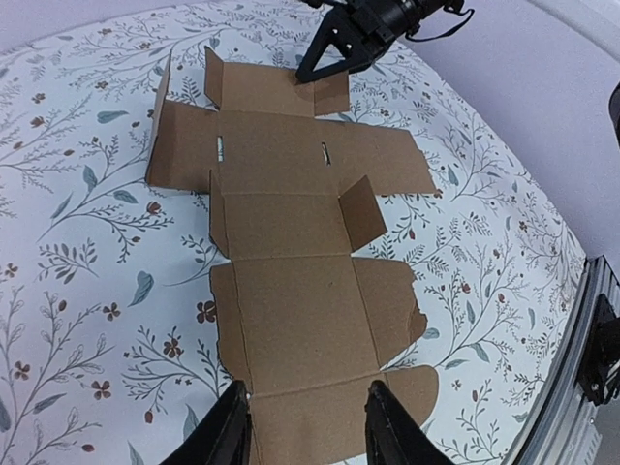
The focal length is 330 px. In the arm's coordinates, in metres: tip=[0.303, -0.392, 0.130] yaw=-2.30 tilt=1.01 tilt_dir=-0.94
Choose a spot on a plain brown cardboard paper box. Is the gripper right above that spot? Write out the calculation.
Plain brown cardboard paper box: at (313, 317)
Going straight down, the gripper lands at: (245, 401)
Offset right in the picture ≈ 0.048 m
Offset up in the picture ≈ 0.064 m
Picture right, in the arm's axes = (cos(yaw), sin(yaw)) = (cos(-2.30), sin(-2.30)) = (-0.666, -0.746)
Picture up, in the arm's axes = (-sin(yaw), cos(yaw)) = (0.746, -0.666)
Move = offset right × picture right + offset up × picture up = 0.048 × (-0.666, -0.746) + 0.064 × (0.746, -0.666) = (0.016, -0.078) m
Target = tip + move = (0.303, -0.392) + (0.016, -0.078) = (0.319, -0.470) m
Distance to move = √(0.016² + (-0.078)²) = 0.080 m
Lined up (within 0.02 m)? 0.080 ≥ 0.02, so no
